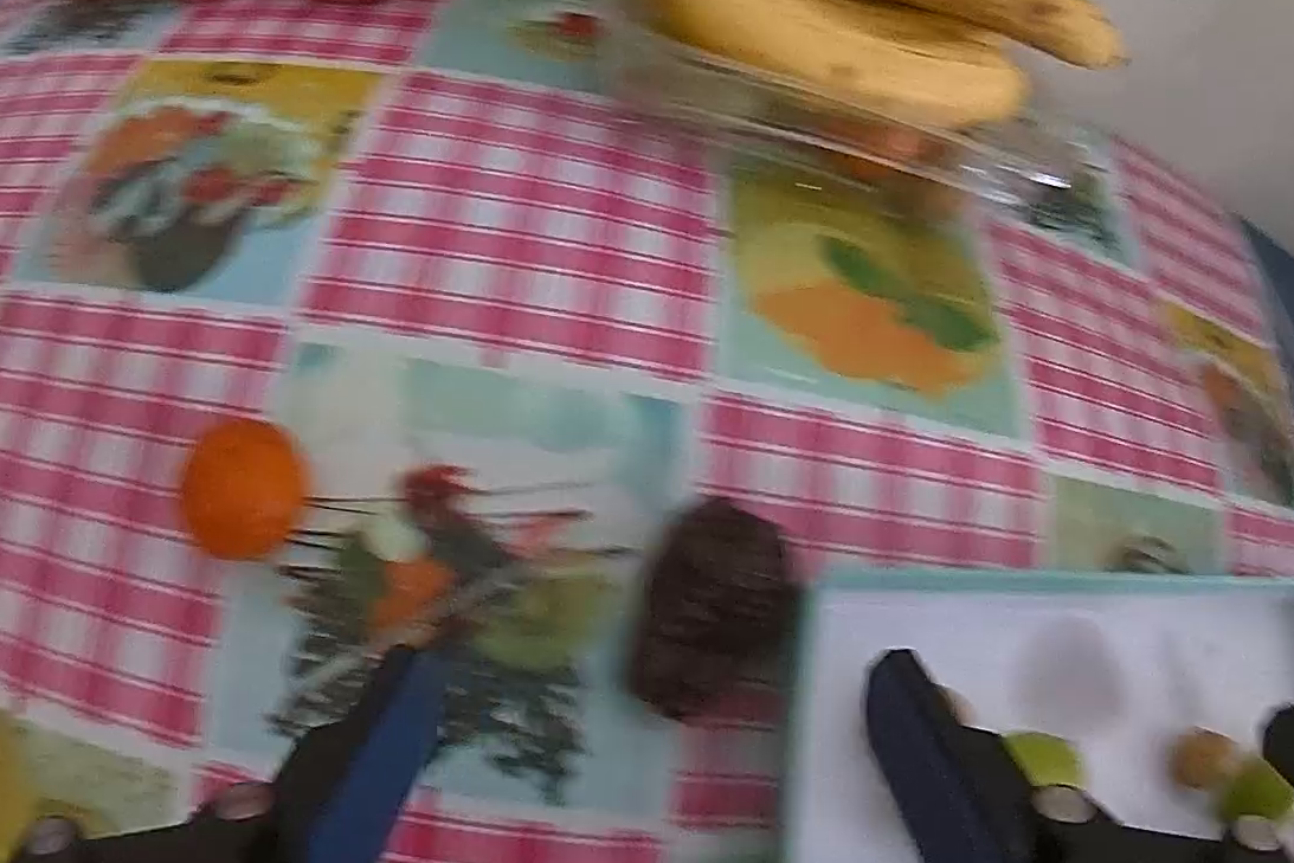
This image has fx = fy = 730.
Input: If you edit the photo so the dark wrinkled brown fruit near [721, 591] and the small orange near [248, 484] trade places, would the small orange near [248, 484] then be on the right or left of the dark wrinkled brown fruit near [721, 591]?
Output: right
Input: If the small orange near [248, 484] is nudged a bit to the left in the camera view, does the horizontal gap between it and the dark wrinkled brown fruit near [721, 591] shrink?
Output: no
